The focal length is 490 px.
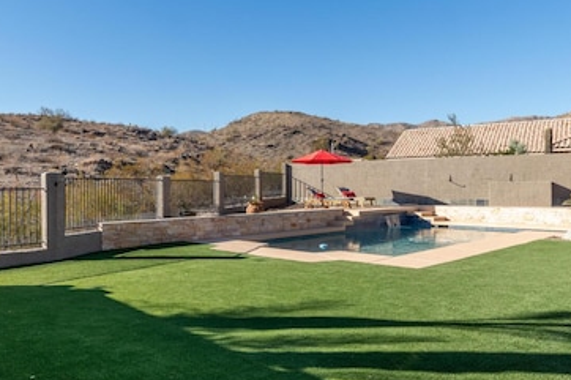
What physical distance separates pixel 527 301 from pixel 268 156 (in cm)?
4171

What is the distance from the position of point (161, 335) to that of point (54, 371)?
1255 millimetres

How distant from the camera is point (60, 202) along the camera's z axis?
394 inches

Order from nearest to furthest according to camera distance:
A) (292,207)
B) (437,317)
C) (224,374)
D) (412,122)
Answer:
(224,374)
(437,317)
(292,207)
(412,122)

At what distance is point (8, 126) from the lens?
29.4m

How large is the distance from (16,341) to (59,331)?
17.4 inches

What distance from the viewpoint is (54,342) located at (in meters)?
4.69

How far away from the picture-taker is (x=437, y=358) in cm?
441

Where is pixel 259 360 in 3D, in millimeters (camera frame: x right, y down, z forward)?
(-242, 1478, 4320)

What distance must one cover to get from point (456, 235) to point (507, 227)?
2.04m

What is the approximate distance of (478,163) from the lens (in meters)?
22.2

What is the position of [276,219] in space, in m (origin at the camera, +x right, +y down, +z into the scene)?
(-0.32, 0.91, 15.36)

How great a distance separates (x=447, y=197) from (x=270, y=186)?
8.25m

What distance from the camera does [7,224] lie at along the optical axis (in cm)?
1002

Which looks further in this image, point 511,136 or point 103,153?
point 511,136

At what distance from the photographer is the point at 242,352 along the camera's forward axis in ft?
14.9

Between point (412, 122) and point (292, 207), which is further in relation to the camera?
point (412, 122)

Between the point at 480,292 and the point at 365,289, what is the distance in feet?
5.08

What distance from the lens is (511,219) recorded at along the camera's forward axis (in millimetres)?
17461

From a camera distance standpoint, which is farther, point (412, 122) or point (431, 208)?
point (412, 122)

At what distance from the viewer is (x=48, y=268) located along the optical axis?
29.7ft

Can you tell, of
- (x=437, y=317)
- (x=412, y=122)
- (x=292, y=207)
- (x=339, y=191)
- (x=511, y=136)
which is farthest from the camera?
(x=412, y=122)

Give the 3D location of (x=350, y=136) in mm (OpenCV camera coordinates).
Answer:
(7244, -6185, 56003)
